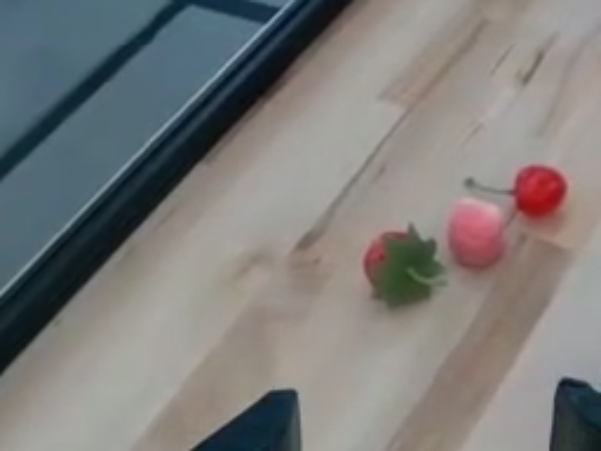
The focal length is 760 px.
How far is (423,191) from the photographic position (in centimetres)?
40.4

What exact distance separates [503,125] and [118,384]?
0.245 m

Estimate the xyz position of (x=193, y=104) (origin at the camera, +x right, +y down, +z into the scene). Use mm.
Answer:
(-64, -72, 476)

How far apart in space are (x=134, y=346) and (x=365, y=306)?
11.8 centimetres

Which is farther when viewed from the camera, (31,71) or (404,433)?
(31,71)

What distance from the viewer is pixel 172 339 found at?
1.256ft

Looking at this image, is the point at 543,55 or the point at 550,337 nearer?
the point at 550,337

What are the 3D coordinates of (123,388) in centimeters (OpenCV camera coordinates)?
(-8.5, 8.0, 37.0)

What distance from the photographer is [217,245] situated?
0.417 metres

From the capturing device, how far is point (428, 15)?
503mm

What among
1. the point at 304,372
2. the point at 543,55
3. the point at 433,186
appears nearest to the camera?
the point at 304,372

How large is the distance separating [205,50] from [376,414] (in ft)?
6.107

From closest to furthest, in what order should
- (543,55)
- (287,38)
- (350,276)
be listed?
(350,276)
(543,55)
(287,38)

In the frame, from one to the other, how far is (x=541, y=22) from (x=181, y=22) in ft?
6.101

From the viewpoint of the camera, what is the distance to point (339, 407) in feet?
1.091

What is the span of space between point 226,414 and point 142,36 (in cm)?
201.5

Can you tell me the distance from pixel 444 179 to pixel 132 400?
19.5cm

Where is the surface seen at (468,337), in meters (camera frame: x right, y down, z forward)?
(0.076, 0.051, 0.338)

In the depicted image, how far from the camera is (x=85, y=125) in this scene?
200.8 centimetres

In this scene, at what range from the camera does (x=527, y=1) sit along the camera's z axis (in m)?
0.487

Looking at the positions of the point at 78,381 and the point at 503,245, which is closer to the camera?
the point at 503,245

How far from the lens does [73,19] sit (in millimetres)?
2381

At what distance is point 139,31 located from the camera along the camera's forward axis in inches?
88.00
